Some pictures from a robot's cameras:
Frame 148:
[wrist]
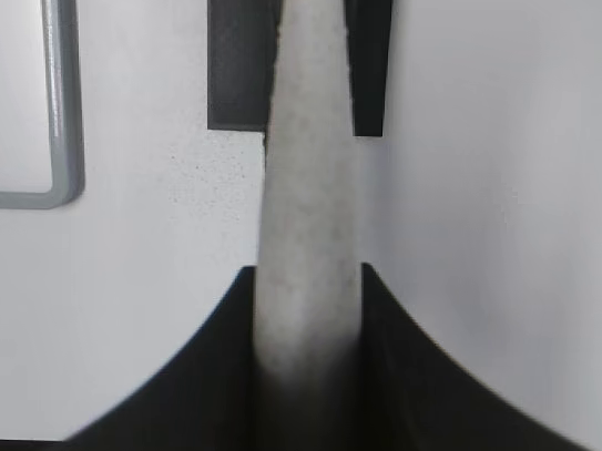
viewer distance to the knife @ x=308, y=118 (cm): 9.4
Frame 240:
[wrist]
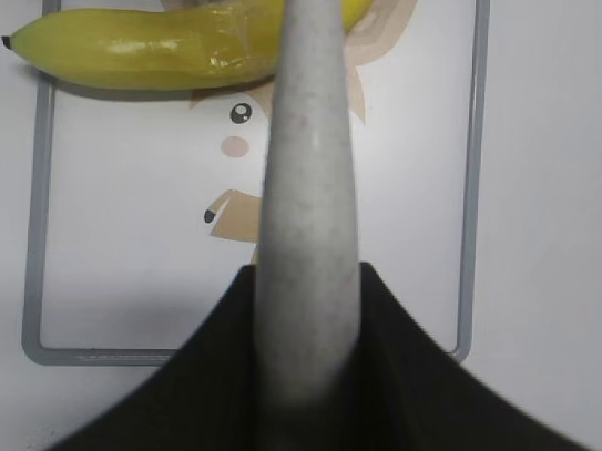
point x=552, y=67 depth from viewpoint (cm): 28.3
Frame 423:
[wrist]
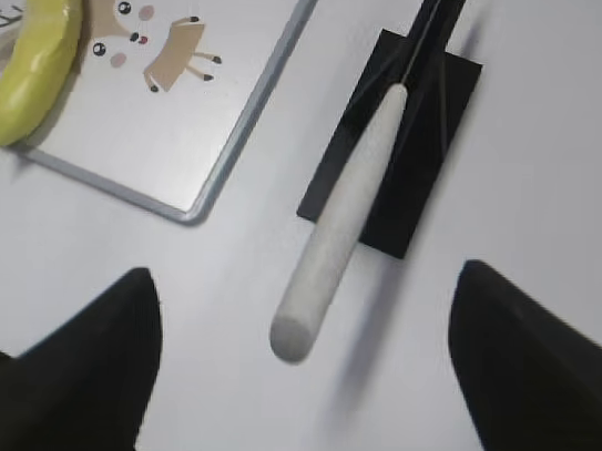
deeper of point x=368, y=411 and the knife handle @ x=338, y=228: point x=368, y=411
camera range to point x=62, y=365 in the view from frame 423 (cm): 8.2
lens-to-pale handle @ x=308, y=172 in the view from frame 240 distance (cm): 9.2
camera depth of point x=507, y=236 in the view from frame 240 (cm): 28.7
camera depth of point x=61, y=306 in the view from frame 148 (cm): 26.0
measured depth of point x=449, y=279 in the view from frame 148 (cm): 26.2
